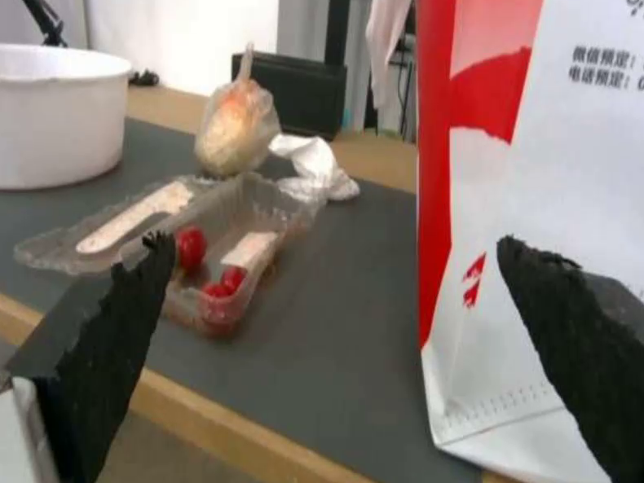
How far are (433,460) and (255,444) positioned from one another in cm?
9.9

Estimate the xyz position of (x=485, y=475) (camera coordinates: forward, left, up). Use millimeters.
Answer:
(217, -89, -96)

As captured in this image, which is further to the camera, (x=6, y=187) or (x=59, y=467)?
(x=6, y=187)

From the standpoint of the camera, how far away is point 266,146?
0.517m

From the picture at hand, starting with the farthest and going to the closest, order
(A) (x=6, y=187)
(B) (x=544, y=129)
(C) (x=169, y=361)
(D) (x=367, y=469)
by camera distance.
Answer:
1. (A) (x=6, y=187)
2. (C) (x=169, y=361)
3. (D) (x=367, y=469)
4. (B) (x=544, y=129)

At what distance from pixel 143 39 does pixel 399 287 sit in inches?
36.50

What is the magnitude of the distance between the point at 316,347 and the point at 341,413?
50 millimetres

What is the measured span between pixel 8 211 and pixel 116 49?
0.798 metres

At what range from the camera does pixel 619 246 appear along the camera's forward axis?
0.173m

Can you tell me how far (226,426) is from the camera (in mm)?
221

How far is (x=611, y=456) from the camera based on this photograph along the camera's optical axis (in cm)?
8.7

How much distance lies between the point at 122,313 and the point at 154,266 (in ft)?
0.064

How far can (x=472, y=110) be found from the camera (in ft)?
0.660

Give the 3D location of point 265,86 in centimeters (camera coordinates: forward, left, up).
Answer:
(72.0, 10.4, 21.1)

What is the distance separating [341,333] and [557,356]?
0.665 feet

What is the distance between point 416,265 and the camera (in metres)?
0.394

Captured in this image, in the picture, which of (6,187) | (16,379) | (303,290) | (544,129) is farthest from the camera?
(6,187)

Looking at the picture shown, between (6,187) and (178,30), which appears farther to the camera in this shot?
(178,30)

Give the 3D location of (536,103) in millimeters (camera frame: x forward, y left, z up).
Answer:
(178, -95, 46)

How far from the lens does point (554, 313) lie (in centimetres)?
10.3

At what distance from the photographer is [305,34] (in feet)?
3.336

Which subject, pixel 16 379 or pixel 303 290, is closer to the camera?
pixel 16 379

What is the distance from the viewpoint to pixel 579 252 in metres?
0.180
